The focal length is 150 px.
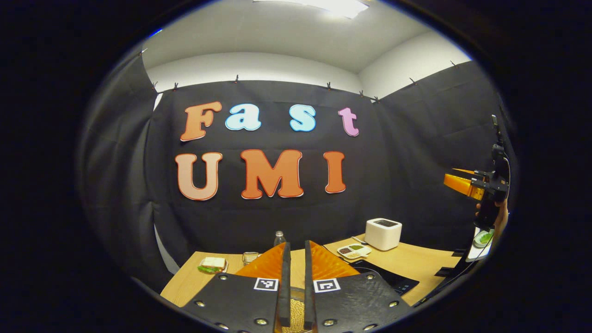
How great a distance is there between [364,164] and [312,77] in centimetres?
164.3

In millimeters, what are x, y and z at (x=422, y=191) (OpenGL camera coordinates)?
(899, -177, -757)

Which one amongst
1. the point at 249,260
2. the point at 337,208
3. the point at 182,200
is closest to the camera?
the point at 249,260

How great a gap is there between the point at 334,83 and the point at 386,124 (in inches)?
53.61

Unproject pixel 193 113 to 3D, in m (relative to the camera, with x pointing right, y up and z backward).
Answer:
(-0.664, 0.410, -0.728)

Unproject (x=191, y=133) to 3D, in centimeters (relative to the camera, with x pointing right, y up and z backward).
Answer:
(-64.2, 25.0, -71.9)

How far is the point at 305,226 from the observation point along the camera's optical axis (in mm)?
831

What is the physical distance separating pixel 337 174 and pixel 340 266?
85.2cm

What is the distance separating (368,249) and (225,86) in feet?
4.78

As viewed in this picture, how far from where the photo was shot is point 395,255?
48.6 centimetres

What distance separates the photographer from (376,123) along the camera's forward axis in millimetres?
1017

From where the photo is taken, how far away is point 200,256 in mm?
535

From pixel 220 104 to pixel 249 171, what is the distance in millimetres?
540

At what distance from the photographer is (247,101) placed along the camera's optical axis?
0.84 m

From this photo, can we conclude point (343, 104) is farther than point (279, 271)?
Yes

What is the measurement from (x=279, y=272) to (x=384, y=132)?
124.4 centimetres

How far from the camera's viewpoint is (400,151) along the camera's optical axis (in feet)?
2.94

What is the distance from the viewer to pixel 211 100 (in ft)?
2.55

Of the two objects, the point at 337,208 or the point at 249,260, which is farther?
the point at 337,208

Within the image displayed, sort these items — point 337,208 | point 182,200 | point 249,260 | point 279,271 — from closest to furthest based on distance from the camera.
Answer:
point 279,271
point 249,260
point 182,200
point 337,208

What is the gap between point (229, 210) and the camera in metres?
0.74

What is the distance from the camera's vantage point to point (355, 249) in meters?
0.64

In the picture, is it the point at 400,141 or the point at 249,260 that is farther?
the point at 400,141
